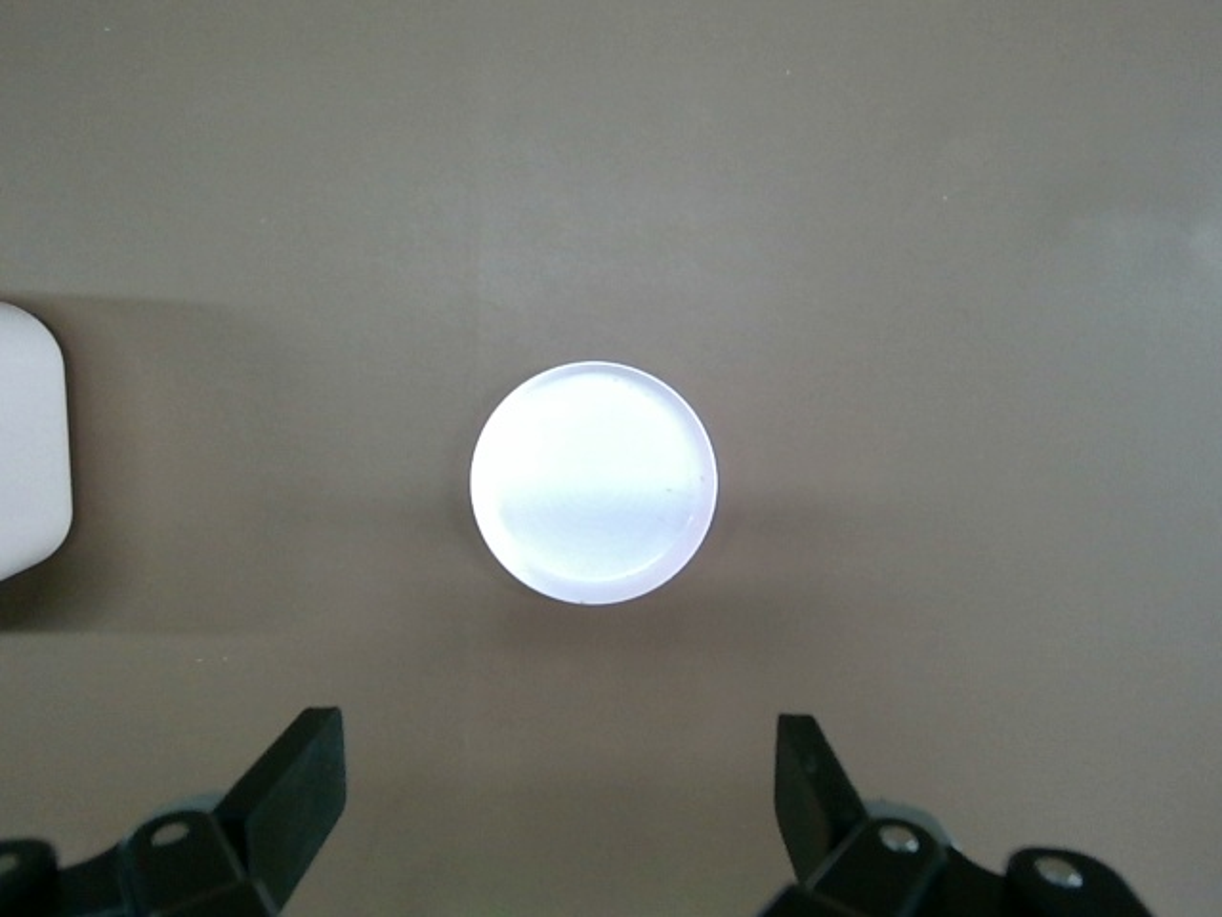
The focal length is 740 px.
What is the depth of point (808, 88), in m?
0.54
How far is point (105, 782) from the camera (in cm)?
59.5
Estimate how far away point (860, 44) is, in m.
0.54
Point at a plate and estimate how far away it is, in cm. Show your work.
Location: (592, 463)
Edges: (507, 569), (679, 397)
Span in the image = √((679 - 507)² + (569 - 397)²) = 243 px
Real span ≈ 18.5 cm
Distance = focal length × real span / span in the image = 740 × 18.5 / 243 = 56.3 cm
